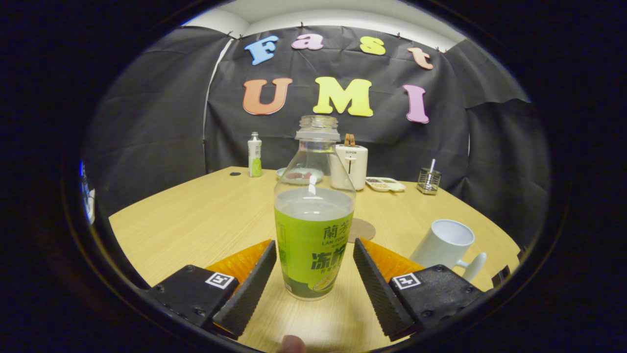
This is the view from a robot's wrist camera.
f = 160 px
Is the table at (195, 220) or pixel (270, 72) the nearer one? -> Closer: the table at (195, 220)
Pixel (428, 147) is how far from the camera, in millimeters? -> 772 millimeters or so.
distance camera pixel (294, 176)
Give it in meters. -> Approximately 0.113 meters.
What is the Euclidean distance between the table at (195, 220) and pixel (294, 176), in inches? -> About 12.1 inches, straight-line.
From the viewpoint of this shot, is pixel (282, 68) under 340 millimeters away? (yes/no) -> no
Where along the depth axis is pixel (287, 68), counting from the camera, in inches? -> Approximately 28.5 inches.
